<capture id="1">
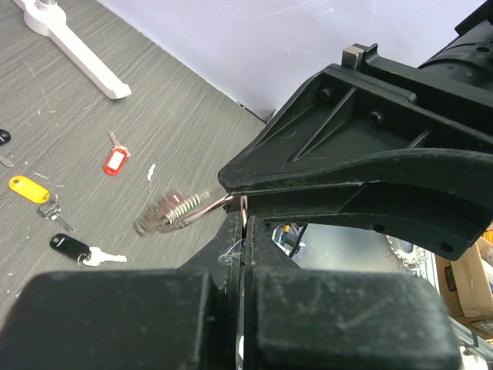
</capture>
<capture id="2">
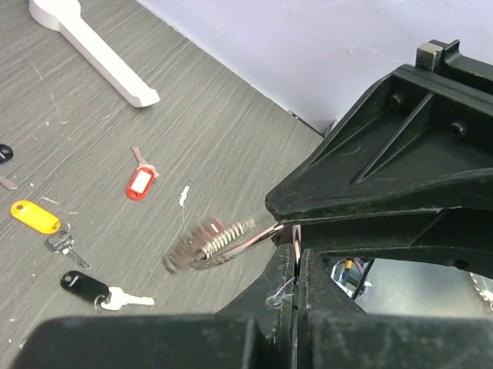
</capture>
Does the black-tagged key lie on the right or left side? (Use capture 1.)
left
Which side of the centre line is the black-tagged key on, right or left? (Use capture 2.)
left
